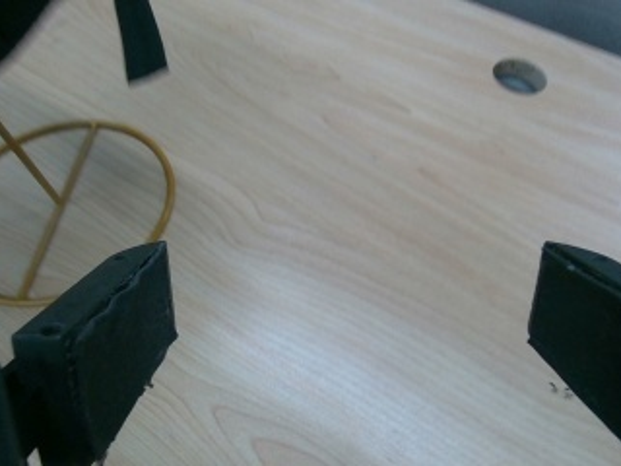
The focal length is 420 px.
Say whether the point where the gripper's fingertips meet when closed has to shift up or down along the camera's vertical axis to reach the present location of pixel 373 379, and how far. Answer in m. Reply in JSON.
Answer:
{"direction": "down", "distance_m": 0.080}

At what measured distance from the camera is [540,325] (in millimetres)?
89

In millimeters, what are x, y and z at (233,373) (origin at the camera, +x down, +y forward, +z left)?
(83, 248, 45)

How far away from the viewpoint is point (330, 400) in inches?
9.47

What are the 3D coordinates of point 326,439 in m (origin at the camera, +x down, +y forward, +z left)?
(0.113, 0.230, -0.009)

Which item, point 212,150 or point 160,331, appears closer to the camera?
point 160,331

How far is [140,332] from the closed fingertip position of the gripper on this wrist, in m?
0.055

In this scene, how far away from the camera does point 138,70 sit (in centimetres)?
16.1

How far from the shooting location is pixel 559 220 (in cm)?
30.8

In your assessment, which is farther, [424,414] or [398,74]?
[398,74]

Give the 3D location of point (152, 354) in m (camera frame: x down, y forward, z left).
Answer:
(0.024, 0.084, 0.031)

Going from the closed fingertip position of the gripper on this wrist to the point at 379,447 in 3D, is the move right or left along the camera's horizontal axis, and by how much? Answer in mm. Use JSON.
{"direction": "right", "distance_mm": 27}

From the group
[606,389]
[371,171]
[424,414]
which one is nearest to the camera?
[606,389]

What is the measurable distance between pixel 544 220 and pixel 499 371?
124 mm

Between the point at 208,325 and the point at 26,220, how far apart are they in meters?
0.154

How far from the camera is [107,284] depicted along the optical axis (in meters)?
0.073

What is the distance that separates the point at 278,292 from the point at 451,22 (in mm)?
344

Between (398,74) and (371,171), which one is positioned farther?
(398,74)

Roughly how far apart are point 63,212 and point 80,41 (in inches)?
7.77

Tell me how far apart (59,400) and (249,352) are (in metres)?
0.199

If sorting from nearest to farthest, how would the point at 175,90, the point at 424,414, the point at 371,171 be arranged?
the point at 424,414
the point at 371,171
the point at 175,90

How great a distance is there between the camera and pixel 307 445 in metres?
0.229

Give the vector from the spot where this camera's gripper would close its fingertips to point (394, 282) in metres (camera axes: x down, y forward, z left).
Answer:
(0.026, 0.167, -0.046)

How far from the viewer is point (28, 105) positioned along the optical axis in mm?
353

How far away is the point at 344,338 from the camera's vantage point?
259mm

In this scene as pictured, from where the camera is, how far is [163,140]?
338 millimetres

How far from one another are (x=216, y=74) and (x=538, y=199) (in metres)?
0.290
